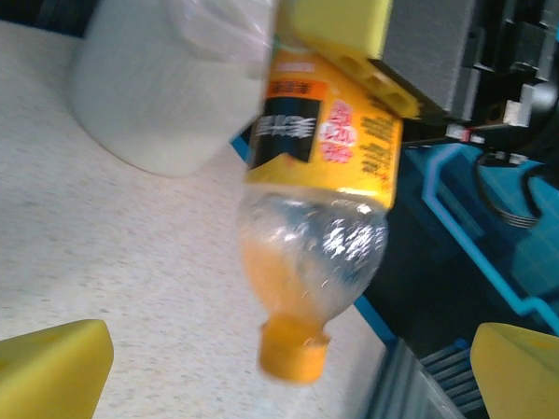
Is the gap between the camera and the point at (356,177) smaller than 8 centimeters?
No
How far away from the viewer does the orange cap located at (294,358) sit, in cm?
Looks like 14.9 centimeters.
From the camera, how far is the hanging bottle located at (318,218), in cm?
The depth is 14.1 centimeters.
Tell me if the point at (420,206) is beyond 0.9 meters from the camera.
No
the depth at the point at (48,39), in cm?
51.9 centimeters from the camera.
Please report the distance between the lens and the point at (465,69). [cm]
I'd say 13.6 centimeters.
